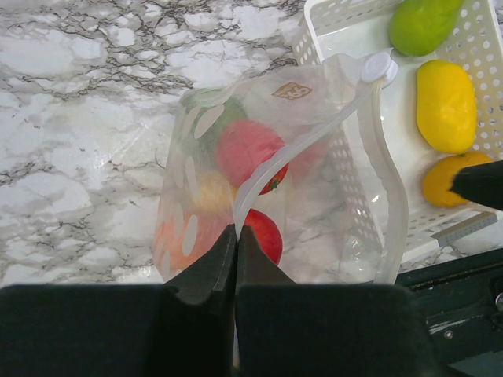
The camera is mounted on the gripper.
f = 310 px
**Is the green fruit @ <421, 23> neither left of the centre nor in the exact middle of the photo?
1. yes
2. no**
1

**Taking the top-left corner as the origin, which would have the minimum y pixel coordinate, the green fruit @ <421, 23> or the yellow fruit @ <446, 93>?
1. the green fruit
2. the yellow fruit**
1

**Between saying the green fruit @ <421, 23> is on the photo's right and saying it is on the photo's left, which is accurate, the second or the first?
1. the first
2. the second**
1

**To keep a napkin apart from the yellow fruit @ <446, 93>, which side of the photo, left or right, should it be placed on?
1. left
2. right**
1

